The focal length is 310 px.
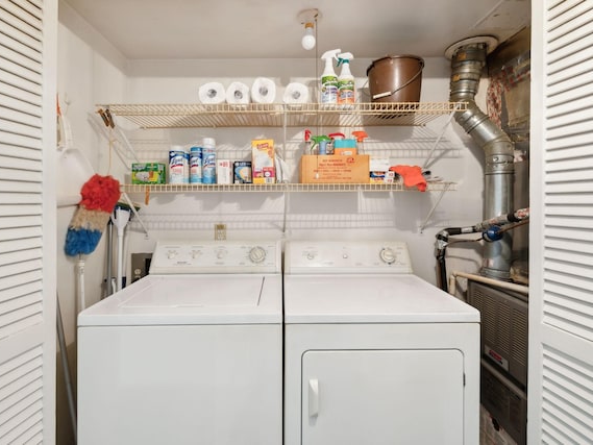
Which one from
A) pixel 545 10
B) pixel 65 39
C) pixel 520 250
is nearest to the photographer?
pixel 545 10

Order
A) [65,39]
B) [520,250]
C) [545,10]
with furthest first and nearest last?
[520,250], [65,39], [545,10]

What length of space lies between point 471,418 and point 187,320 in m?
1.13

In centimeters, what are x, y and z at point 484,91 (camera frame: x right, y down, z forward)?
(119, -84, 204)

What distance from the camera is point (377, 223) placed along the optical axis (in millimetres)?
2060

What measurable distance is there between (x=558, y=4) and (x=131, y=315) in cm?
178

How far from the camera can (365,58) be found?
6.68 ft

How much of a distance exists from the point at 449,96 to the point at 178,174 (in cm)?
173

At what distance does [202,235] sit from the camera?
79.1 inches

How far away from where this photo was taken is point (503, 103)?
194 cm

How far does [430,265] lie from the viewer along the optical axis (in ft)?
6.78

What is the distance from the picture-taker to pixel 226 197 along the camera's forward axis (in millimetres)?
2017

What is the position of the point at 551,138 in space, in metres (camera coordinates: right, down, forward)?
(0.83, -0.28, 1.06)

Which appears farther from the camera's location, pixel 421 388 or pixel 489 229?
pixel 489 229

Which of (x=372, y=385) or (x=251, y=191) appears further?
(x=251, y=191)

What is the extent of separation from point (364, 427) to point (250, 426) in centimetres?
42

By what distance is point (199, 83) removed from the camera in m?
2.00

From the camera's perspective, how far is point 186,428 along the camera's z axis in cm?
113

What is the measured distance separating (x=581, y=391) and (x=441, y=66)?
186 cm

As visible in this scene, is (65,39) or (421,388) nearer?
(421,388)

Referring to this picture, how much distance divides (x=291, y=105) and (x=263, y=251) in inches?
33.0

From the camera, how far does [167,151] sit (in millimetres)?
1993

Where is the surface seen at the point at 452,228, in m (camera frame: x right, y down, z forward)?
(0.96, 0.04, 1.96)
